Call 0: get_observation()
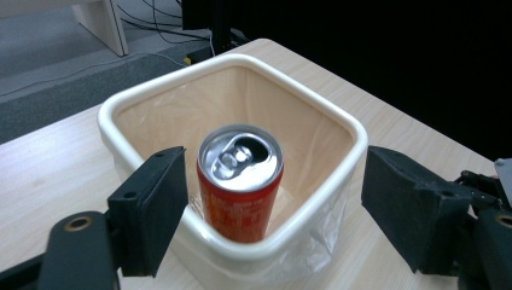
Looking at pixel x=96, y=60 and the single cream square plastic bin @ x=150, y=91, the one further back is pixel x=96, y=60.
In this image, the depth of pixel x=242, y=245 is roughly 132mm.
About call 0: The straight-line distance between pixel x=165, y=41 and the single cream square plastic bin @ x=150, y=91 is 1745mm.
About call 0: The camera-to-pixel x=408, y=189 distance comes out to 74mm.
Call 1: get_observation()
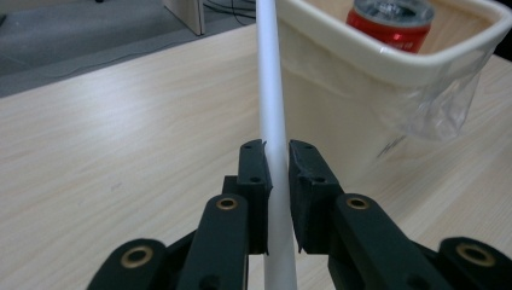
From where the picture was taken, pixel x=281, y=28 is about 203mm away.
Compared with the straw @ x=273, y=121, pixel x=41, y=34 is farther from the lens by 1486mm.
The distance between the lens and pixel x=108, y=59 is 1475mm.
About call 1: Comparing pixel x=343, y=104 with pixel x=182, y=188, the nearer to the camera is pixel x=343, y=104.
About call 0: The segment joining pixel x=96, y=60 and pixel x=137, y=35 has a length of 366mm.
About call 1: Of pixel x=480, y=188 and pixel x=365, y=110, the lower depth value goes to pixel x=365, y=110.
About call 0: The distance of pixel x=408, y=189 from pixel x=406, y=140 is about 412mm.
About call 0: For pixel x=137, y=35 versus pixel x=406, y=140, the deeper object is pixel x=137, y=35.
